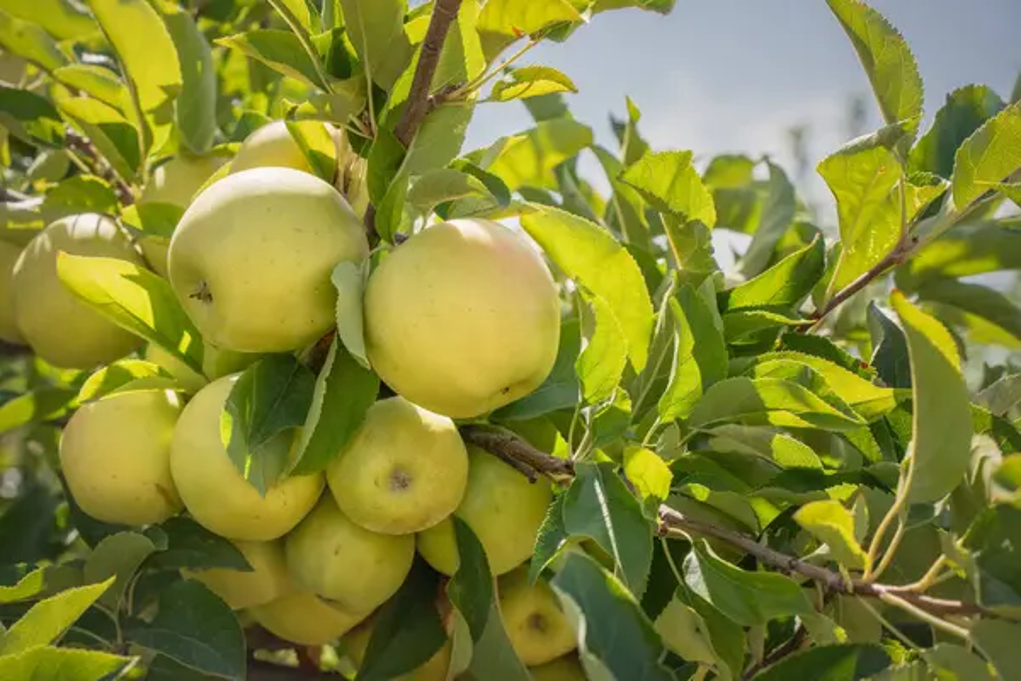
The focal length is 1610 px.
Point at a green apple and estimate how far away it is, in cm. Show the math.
Location: (264, 259)
Edge pixels: (198, 327), (332, 188)
Size in pixels = sqrt((332 - 198)**2 + (327 - 188)**2) = 193 px
True size ~ 7.5 cm
Depth = focal length * true size / size in pixels = 1610 * 7.5 / 193 = 62.6 cm
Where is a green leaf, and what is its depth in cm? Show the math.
Location: (935, 406)
Edge pixels: (901, 293), (945, 496)
Size in pixels = sqrt((945 - 901)**2 + (496 - 293)**2) = 208 px
True size ~ 7.2 cm
Depth = focal length * true size / size in pixels = 1610 * 7.2 / 208 = 55.7 cm
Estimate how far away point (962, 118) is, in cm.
75.8
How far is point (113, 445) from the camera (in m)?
0.70
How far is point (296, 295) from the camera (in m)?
0.62
